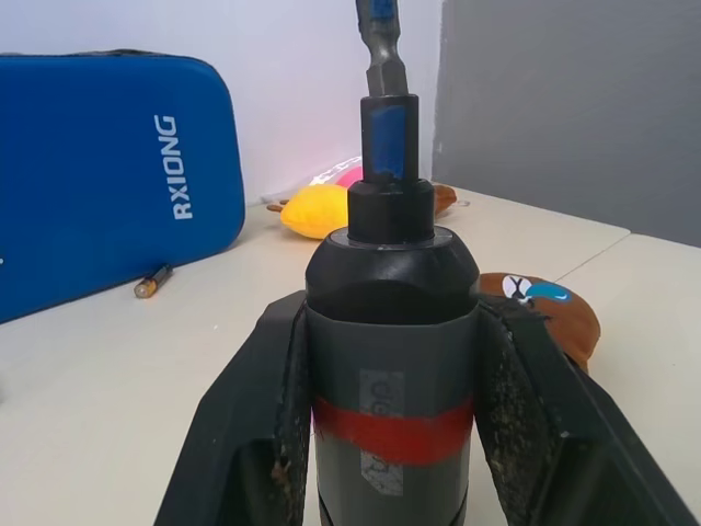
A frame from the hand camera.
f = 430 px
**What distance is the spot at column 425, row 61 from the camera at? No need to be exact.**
75 cm

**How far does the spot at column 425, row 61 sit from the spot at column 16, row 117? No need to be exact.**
63 cm

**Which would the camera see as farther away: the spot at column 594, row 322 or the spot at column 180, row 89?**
the spot at column 180, row 89

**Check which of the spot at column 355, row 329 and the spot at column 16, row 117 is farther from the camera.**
the spot at column 16, row 117

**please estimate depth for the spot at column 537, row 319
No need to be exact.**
8 cm

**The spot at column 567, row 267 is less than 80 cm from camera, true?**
yes

